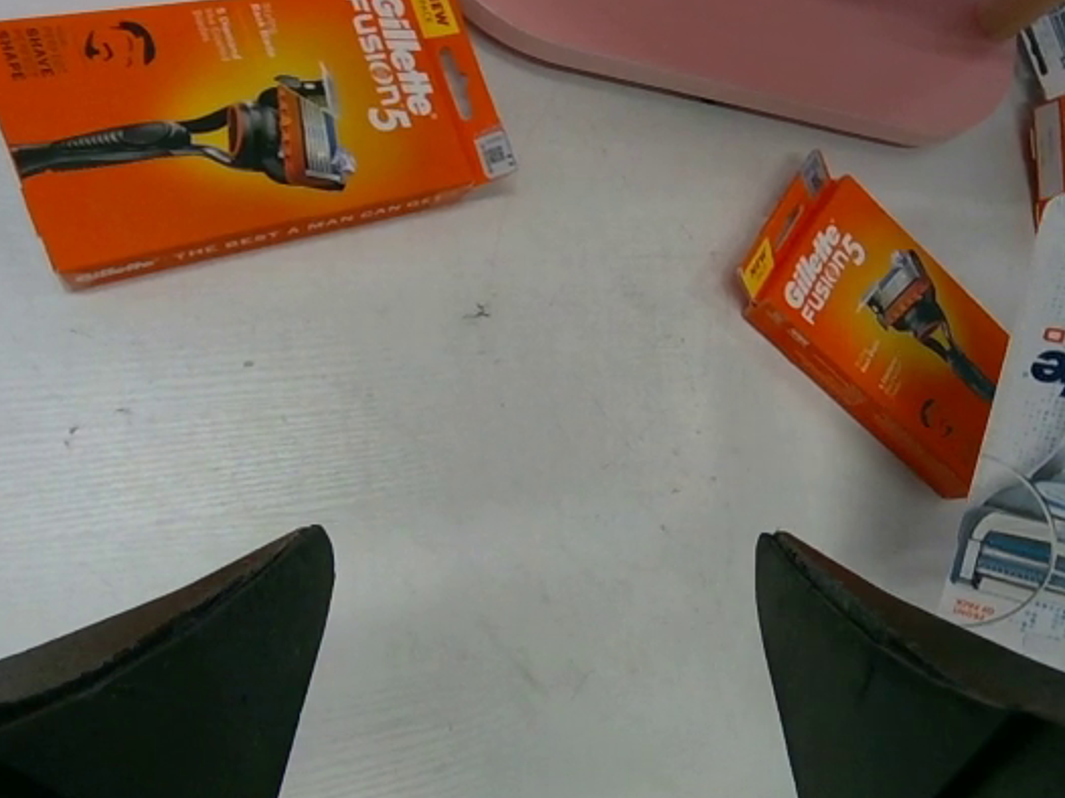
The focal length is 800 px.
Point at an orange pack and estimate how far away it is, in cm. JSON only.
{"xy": [179, 134], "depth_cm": 31.7}
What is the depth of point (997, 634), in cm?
35.3
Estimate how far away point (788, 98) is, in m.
0.432
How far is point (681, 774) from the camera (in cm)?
39.3
